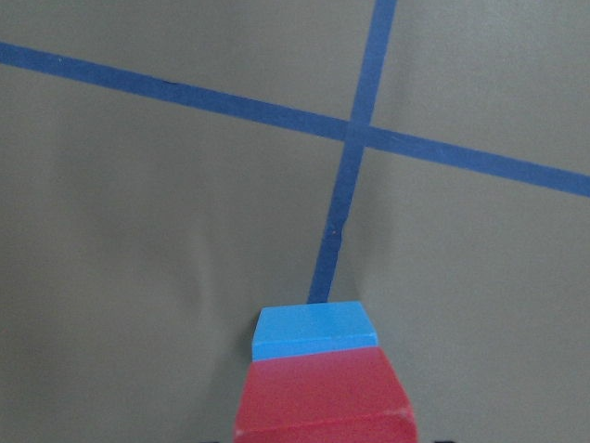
In this picture, how far from the camera is point (76, 125) in centimeters? 20.7 cm.
In this picture, how far from the camera is point (531, 347) in centimeters? 21.5 cm.
In this picture, how far from the camera is point (551, 29) in centimeters? 20.2 cm.
In this picture, how far from the camera is point (131, 210) in centimeters? 21.0 cm.
In this picture, how far from the camera is point (562, 14) in centimeters? 20.1 cm.
In this picture, how far from the camera is point (19, 82) in centimeters? 20.5 cm.
I need to know if point (277, 212) is closer than 40 cm to the camera. (yes/no) Yes.
